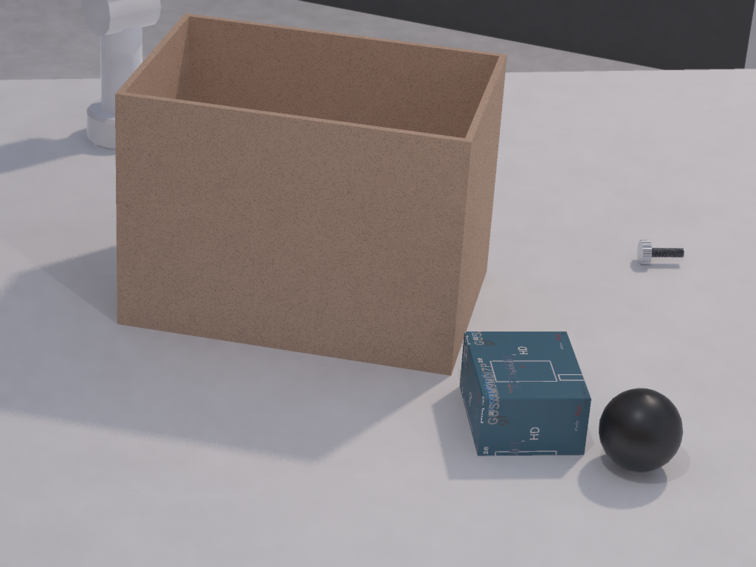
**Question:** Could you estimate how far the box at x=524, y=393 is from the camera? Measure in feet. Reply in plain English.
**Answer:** About 5.0 ft.

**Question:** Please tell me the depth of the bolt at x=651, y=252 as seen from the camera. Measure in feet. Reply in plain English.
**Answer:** 6.0 ft.

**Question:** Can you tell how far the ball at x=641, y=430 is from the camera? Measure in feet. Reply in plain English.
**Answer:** Approximately 4.9 ft.

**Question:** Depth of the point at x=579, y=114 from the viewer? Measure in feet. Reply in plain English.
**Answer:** 7.1 ft or so.

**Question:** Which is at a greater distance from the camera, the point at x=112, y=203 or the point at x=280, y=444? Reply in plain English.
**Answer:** the point at x=112, y=203

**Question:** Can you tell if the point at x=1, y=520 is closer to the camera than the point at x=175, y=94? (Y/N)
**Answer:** Y.

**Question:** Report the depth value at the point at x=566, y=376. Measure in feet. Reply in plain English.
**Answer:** About 5.1 ft from the camera.

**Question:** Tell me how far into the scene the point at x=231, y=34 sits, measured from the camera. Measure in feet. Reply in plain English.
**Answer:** 5.8 ft.

